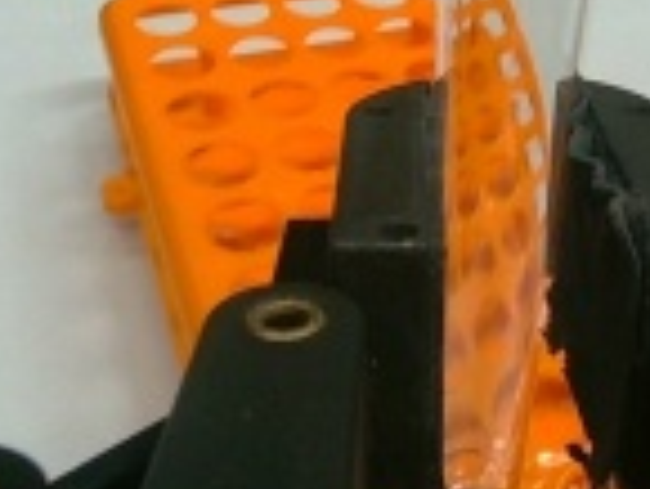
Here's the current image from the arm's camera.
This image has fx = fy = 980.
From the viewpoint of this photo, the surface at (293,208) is 23.4 centimeters away.
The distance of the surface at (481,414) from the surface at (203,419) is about 4.4 centimeters.
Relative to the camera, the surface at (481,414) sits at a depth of 10.0 centimeters.
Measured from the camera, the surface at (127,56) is 27.3 centimeters away.
